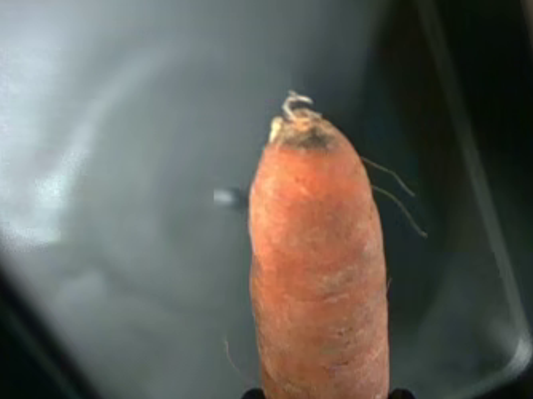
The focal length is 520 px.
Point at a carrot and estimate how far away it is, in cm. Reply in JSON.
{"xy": [313, 217], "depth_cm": 7.9}
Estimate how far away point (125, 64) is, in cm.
15.2
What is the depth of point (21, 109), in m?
0.151
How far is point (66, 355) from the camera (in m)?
0.179
